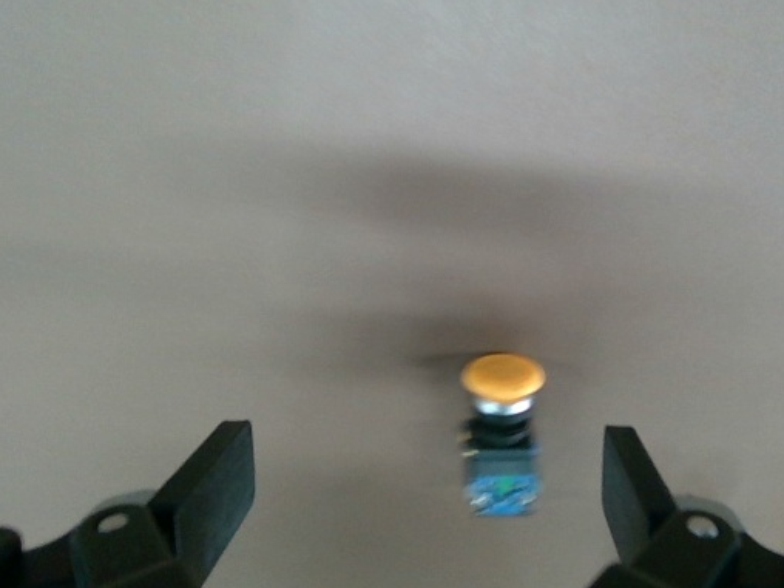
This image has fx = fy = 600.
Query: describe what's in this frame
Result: Two black gripper fingers reach in from the lower corners, with a push button that has a yellow-orange mushroom cap and a blue-green base between them on a plain grey surface.
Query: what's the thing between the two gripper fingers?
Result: It looks like a push button with a yellow-orange mushroom cap.
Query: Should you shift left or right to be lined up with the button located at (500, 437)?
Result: Right
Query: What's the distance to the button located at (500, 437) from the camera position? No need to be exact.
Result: 297 mm
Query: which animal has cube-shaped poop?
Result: The wombat does.
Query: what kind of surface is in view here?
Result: It's a plain, light grey surface with some soft shadows on it.
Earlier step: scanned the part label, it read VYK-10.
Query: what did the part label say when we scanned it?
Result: The label read VYK-10.
